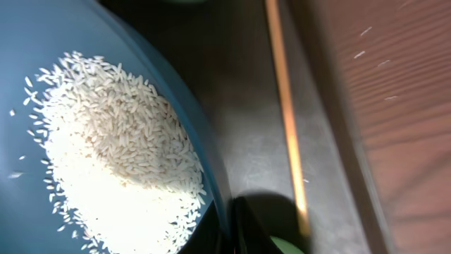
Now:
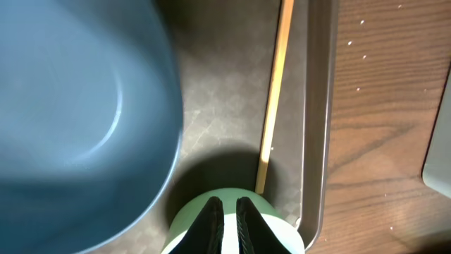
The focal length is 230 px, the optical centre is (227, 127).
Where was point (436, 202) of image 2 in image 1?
out of view
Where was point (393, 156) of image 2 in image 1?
out of view
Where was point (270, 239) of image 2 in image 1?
on the gripper
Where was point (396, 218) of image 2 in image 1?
out of view
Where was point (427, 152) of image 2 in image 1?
out of view
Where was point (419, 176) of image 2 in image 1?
out of view
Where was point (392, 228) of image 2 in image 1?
out of view
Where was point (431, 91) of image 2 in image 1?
out of view
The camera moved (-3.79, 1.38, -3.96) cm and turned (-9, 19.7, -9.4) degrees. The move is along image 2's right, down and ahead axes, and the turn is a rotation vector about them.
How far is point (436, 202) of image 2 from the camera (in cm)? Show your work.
Same point in image 1: out of view, so can't triangulate
Depth by eye ~ 27.0 cm
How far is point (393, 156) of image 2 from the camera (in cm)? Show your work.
Same point in image 1: out of view, so can't triangulate
Depth by eye ~ 23.1 cm
